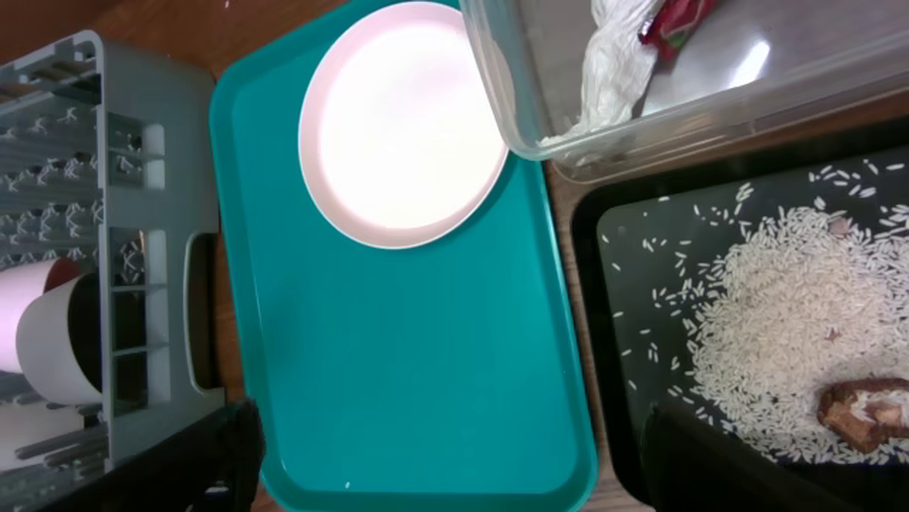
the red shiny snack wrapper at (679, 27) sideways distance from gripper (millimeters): right 130
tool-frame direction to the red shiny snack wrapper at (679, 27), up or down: up
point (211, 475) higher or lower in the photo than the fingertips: lower
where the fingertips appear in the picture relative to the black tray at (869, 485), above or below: above
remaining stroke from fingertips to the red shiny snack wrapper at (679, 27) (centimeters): 22
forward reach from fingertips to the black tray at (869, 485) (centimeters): 10
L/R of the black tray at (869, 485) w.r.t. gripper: right
